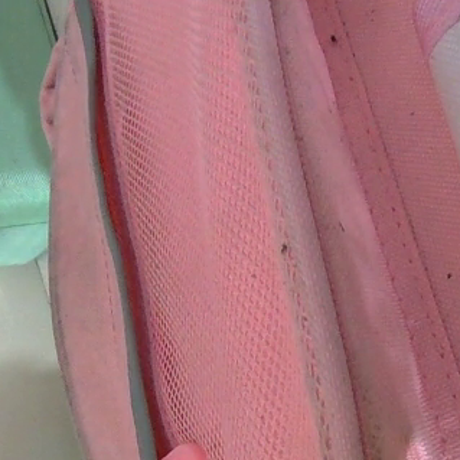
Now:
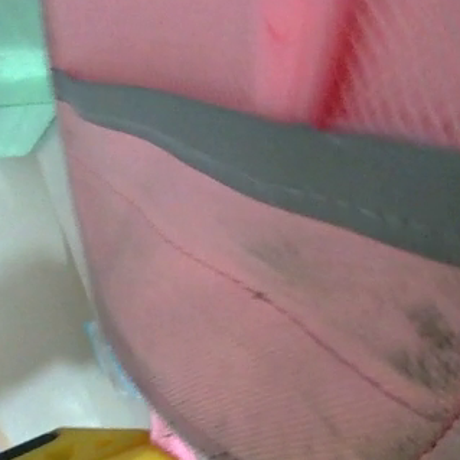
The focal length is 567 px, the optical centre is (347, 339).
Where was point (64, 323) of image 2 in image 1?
[49, 429]
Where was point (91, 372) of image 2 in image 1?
out of view
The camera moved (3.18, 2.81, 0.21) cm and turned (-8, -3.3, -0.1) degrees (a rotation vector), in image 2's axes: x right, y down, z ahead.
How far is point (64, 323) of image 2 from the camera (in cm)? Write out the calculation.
In image 1: (49, 429)
Lens distortion: small
With the camera's turn undone = (49, 429) rotated by (8, 3.3, 0.1) degrees = (93, 347)
Parallax in x = 93 - 64 = 29 px
Pixels from centre = 93 - 347 = -254 px
Depth = (focal length * move right - pixels from centre * move ahead) / parallax = (567 * 3.18 - (-254) * 0.21) / 29 = (1803.06 - (-53.34)) / 29 = 1856.4 / 29 = 64.0 cm
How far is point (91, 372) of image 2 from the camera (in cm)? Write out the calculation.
In image 1: out of view, so can't triangulate
Depth by eye ~ 66.3 cm
